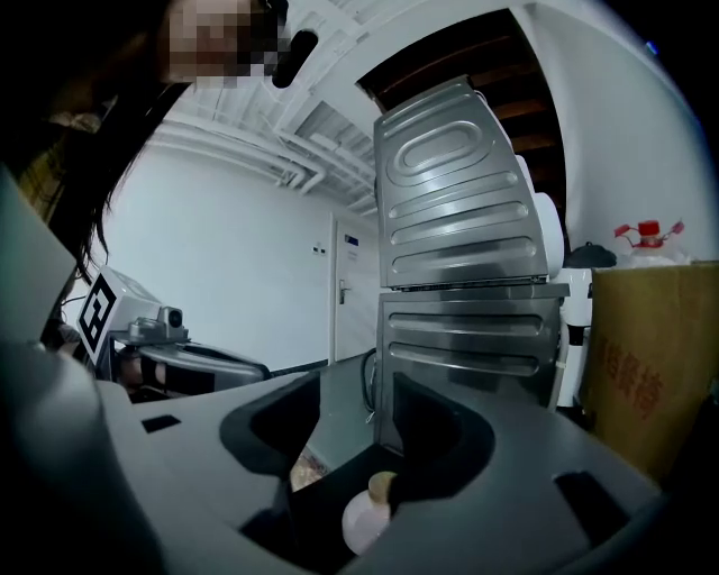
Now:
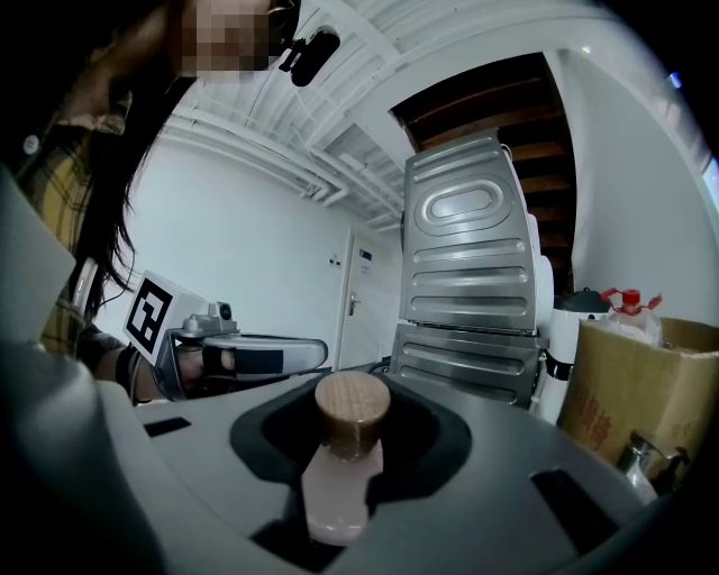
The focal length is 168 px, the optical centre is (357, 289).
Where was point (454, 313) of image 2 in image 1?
[445, 269]
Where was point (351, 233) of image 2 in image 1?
[333, 218]
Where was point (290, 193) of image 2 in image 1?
[265, 184]
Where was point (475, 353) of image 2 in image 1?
[479, 314]
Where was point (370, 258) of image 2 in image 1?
[356, 244]
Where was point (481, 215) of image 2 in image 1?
[460, 154]
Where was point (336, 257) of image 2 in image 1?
[320, 245]
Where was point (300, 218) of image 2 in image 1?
[278, 208]
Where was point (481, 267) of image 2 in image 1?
[468, 210]
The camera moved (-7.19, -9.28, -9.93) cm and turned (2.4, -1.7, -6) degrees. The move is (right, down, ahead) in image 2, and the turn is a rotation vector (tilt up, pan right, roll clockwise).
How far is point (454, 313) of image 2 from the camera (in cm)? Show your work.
Match in image 1: (445, 269)
Lens distortion: too large to triangulate
Estimated depth ~ 51.6 cm
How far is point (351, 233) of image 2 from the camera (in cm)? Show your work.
Match in image 1: (333, 218)
Lens distortion: small
Without the rotation = (333, 218) rotated by (-2.4, 1.7, 6) degrees = (345, 225)
Parallax in y = 225 - 233 = -8 px, too small to triangulate
Estimated depth ~ 240.6 cm
